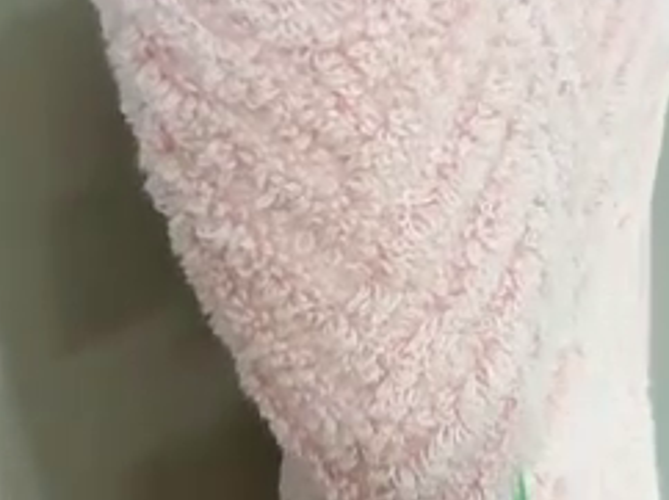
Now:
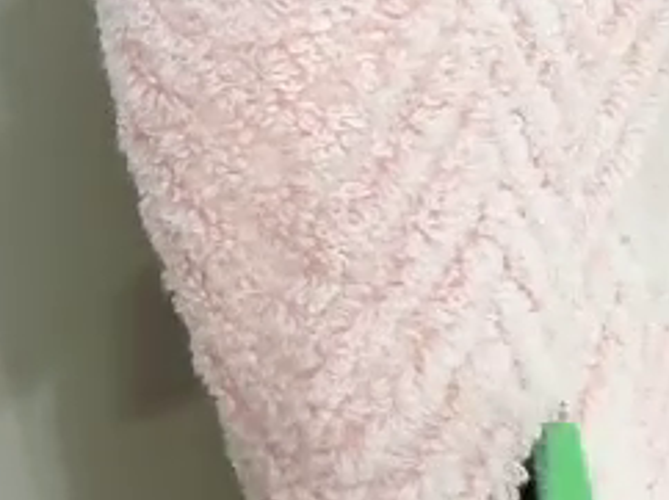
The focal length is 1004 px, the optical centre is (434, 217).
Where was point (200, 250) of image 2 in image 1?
moved
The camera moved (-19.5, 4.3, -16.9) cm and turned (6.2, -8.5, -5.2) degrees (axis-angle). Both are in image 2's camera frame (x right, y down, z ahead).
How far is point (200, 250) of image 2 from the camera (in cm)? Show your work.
In image 1: it moved, so can't triangulate
Depth by eye ≈ 11.4 cm
